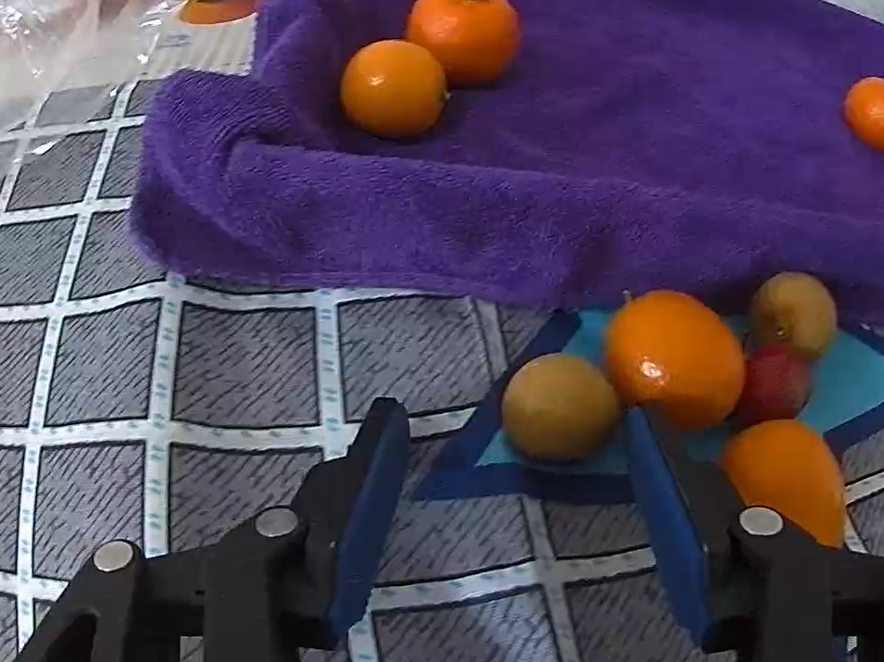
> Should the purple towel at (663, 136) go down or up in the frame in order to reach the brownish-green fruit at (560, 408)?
Down
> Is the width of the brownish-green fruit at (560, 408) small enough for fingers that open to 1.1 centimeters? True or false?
False
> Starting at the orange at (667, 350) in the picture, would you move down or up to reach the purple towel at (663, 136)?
Up
